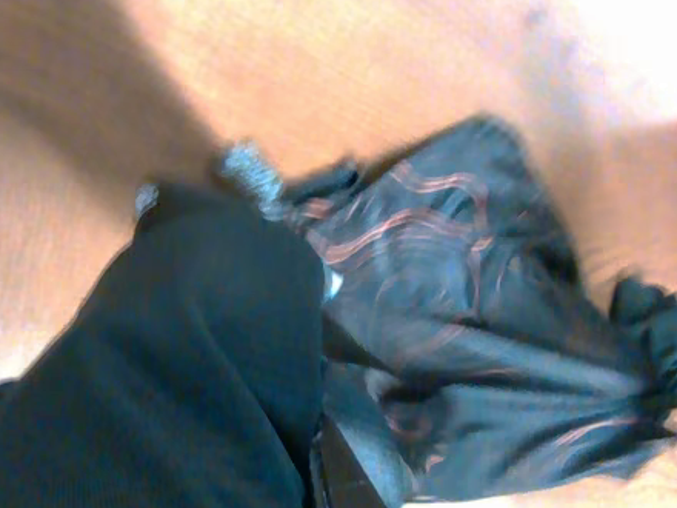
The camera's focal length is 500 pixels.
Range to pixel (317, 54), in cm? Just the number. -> 36.2
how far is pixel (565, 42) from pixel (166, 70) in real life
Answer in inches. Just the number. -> 20.5
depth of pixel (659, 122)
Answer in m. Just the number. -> 0.831
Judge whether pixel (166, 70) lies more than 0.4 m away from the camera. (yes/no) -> no
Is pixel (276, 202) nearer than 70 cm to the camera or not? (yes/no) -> yes
